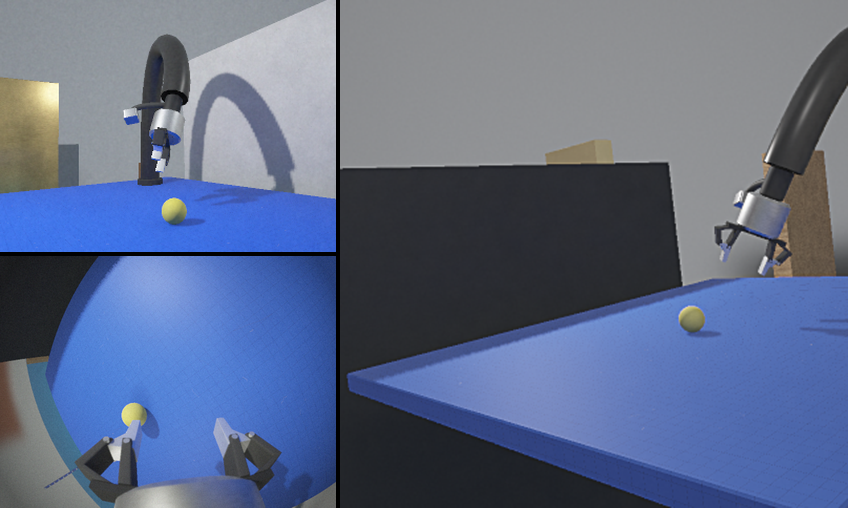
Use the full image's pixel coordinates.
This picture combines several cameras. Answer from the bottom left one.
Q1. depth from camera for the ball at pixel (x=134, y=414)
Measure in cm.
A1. 20.7 cm

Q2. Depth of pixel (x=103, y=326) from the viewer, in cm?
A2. 25.2 cm

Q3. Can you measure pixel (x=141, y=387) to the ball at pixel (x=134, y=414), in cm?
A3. 4.9 cm

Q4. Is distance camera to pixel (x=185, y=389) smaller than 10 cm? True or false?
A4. False

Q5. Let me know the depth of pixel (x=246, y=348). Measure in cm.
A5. 15.7 cm

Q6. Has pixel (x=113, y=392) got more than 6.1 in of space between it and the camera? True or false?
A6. True

